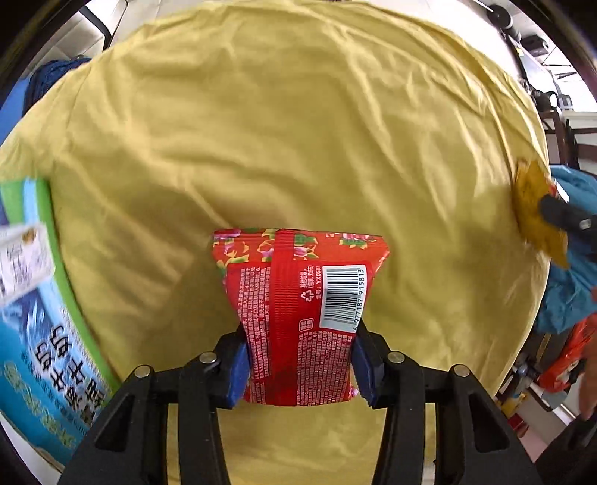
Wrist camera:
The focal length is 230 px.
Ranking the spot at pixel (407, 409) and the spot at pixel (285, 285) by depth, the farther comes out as the spot at pixel (285, 285).
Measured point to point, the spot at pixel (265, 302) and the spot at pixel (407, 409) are 2.4 inches apart.
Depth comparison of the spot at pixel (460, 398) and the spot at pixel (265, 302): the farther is the spot at pixel (265, 302).
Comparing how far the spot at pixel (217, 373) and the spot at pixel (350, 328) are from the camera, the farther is the spot at pixel (350, 328).
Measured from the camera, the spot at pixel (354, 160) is 5.0 inches away.
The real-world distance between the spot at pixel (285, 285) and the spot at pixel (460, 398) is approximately 2.9 inches.
